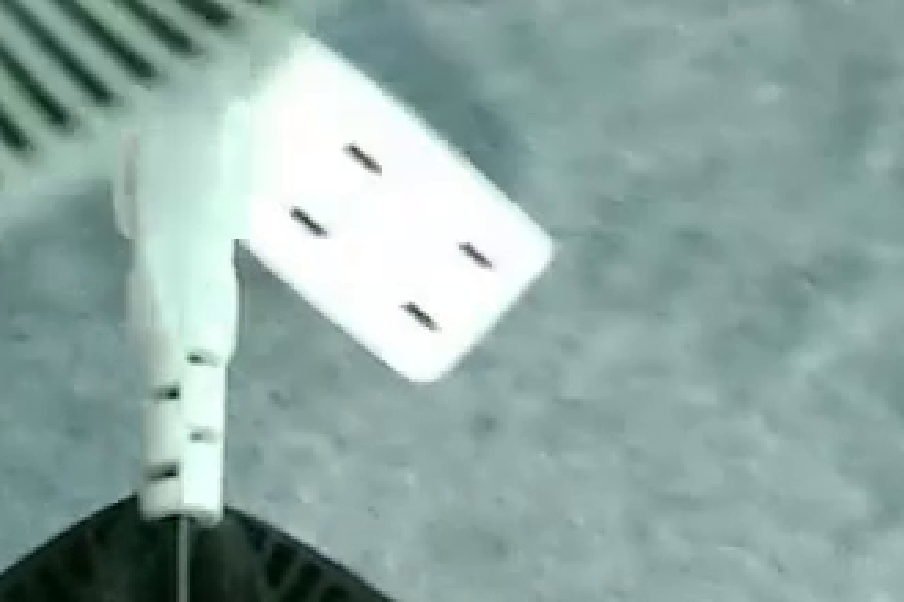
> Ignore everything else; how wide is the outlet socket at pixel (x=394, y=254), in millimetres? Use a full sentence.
Side to side, the width of the outlet socket at pixel (x=394, y=254) is about 29 mm.
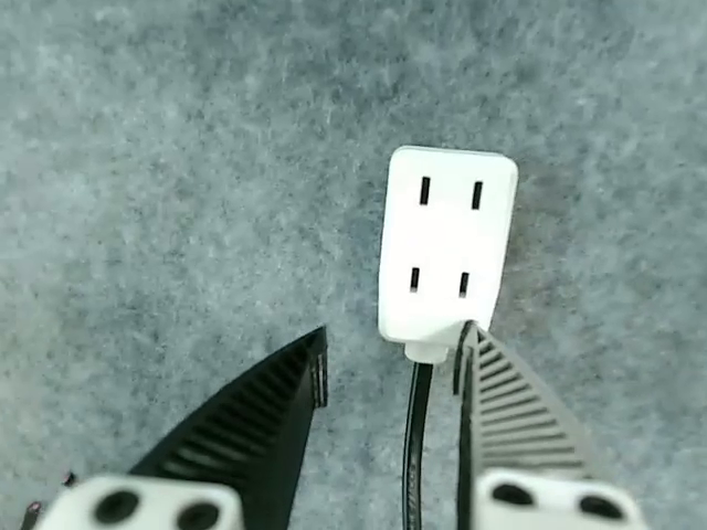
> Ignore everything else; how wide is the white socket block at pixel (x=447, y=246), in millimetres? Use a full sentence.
Side to side, the width of the white socket block at pixel (x=447, y=246) is about 29 mm.
